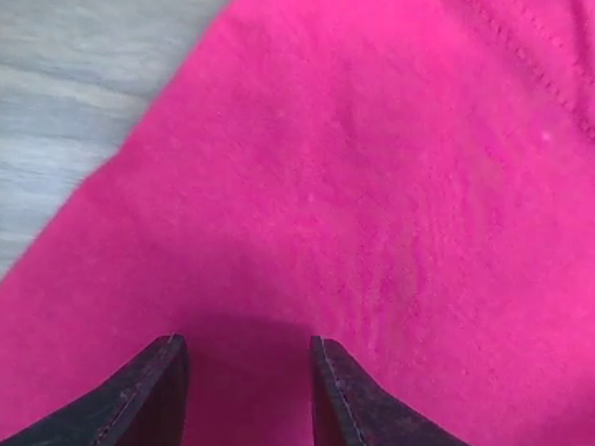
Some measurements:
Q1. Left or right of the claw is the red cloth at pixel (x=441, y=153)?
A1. Right.

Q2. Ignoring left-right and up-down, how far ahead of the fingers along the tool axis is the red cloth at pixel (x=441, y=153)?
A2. 35mm.

